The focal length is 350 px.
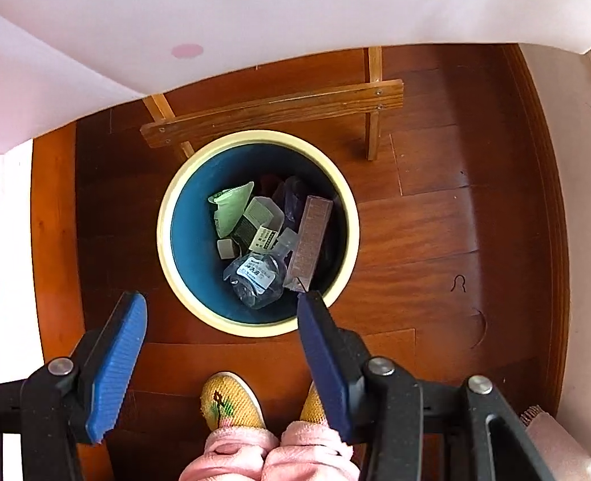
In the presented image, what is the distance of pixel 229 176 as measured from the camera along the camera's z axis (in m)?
0.492

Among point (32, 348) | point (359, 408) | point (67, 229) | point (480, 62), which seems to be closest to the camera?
point (359, 408)

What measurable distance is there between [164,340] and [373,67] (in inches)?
25.48

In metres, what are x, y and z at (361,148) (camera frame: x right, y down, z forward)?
(0.129, -0.170, 0.642)

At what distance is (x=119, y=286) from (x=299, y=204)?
454 millimetres

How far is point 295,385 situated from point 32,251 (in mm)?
535

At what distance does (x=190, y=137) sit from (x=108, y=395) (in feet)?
1.757

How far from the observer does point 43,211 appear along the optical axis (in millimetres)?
455

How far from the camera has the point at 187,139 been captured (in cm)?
55.4

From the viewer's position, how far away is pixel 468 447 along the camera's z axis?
0.212 feet

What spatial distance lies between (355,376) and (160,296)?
26.15 inches

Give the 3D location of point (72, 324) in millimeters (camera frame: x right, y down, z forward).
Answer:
(-379, 156, 509)

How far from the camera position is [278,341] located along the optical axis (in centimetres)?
65.7

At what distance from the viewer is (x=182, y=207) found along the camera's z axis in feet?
1.470

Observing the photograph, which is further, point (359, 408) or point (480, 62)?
point (480, 62)

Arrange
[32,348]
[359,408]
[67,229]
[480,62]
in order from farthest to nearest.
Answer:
[480,62], [67,229], [32,348], [359,408]

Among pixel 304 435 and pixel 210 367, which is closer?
pixel 304 435

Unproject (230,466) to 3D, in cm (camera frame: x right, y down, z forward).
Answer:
(-8.8, 38.1, 49.5)

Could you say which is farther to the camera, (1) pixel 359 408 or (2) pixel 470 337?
(2) pixel 470 337

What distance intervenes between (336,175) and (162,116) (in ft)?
1.006

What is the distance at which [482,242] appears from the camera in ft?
2.051

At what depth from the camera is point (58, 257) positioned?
0.490 metres

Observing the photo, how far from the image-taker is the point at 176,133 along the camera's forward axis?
1.770 feet
